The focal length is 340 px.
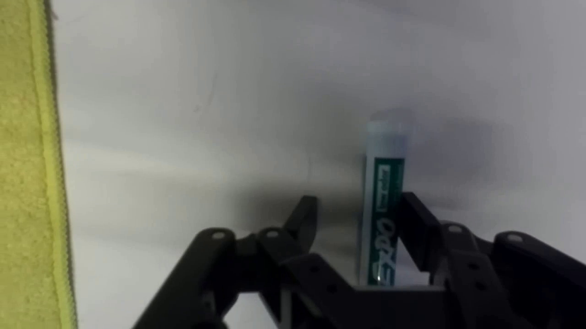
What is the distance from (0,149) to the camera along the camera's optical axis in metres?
0.15

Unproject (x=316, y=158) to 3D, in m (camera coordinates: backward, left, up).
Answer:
(-0.168, -0.011, 0.004)

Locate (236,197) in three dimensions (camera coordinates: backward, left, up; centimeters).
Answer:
(-16.5, 2.9, -1.5)

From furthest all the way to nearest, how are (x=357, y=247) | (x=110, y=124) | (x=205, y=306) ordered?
1. (x=357, y=247)
2. (x=110, y=124)
3. (x=205, y=306)

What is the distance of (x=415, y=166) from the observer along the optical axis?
0.575ft

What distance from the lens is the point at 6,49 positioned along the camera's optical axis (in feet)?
0.46

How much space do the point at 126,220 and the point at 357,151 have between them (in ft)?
0.38

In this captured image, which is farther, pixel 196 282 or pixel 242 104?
pixel 242 104

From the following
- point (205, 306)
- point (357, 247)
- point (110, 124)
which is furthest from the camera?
point (357, 247)

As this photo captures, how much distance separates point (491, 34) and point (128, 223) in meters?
0.20

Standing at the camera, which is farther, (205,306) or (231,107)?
(231,107)

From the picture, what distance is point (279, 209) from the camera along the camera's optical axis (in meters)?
0.17

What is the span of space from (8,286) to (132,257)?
2.14 inches

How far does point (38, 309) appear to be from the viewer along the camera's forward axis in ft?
0.52

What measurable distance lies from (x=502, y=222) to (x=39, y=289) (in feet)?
0.78

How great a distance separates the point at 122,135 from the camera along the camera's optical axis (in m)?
0.15

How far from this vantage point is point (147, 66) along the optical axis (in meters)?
0.15

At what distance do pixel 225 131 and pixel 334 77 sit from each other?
0.06m

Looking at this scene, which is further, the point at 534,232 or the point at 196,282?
the point at 534,232

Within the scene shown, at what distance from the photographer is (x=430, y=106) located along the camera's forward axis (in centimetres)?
17.2

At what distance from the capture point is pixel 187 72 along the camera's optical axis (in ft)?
0.51

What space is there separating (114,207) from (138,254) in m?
0.03

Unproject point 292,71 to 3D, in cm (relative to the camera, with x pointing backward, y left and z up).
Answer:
(-16.0, 0.1, 4.6)
